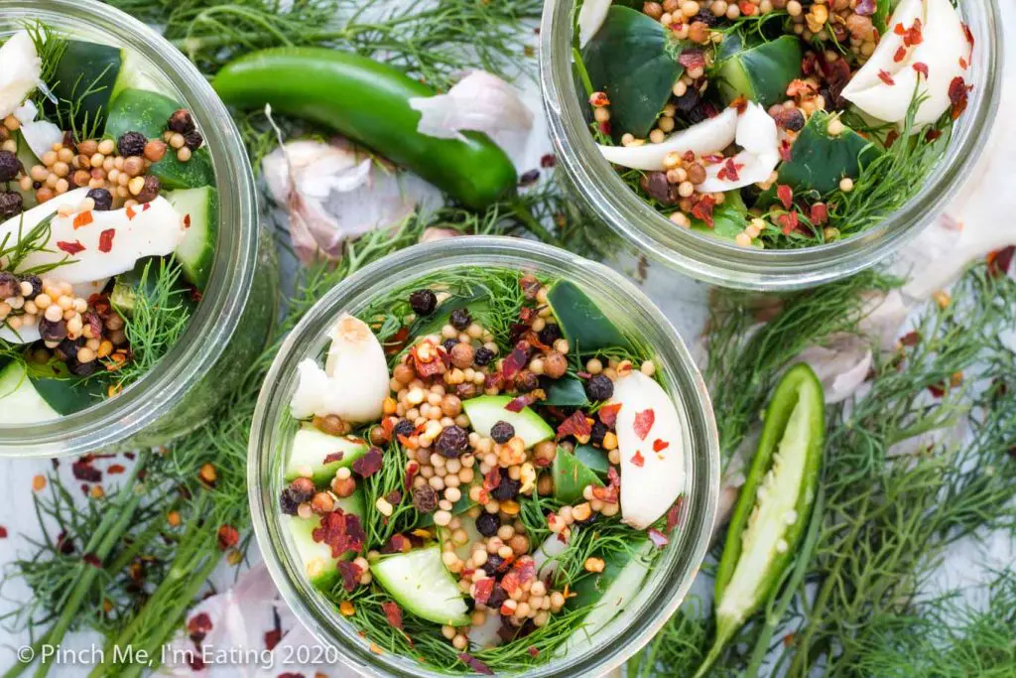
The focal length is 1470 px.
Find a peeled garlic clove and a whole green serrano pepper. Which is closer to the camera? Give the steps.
Peeled garlic clove: at (647, 450), depth ≈ 28.6 cm
Whole green serrano pepper: at (367, 114), depth ≈ 33.5 cm
Compare the depths: 28.6 < 33.5
Closer to the camera: peeled garlic clove
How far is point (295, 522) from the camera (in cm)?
29.3
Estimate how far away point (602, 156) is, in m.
0.29
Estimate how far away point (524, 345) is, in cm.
29.4
